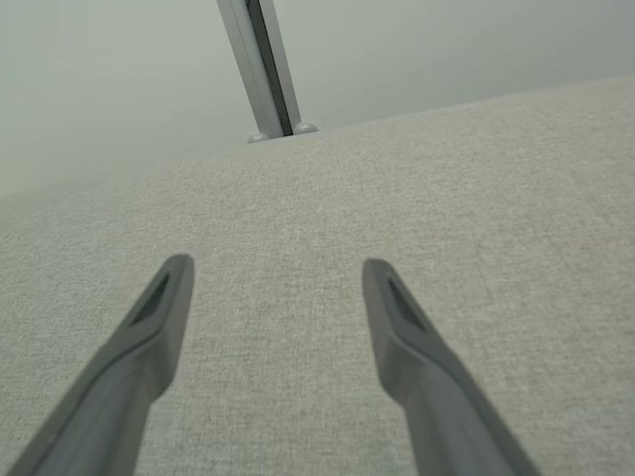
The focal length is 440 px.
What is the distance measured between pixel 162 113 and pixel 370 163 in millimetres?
476

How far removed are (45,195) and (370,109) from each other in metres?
0.456

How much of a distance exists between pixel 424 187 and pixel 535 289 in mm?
95

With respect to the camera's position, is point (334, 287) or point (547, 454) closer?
point (547, 454)

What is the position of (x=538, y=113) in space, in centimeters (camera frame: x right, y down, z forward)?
(15.8, -9.0, 32.2)

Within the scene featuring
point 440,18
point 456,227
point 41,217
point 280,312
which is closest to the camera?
point 280,312

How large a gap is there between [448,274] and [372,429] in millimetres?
83

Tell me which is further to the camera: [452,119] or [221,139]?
[221,139]

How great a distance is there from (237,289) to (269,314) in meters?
0.028

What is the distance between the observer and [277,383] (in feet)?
0.582

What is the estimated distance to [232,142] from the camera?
0.692 m

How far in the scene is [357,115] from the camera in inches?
26.28

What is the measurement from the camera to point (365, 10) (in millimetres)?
581

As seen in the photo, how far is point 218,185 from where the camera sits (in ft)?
1.081

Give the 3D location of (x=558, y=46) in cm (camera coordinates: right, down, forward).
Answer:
(31.9, -25.5, 59.7)

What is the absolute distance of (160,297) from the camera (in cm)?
9.1

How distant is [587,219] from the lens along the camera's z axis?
0.218 m

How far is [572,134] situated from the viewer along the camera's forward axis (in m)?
0.283

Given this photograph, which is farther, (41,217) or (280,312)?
(41,217)

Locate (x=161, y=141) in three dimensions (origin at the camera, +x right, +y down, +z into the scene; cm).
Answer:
(-25.4, -15.9, 69.0)

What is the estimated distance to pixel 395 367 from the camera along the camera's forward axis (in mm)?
83

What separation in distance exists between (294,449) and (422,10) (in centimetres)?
58.5

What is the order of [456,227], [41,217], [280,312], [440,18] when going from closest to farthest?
1. [280,312]
2. [456,227]
3. [41,217]
4. [440,18]
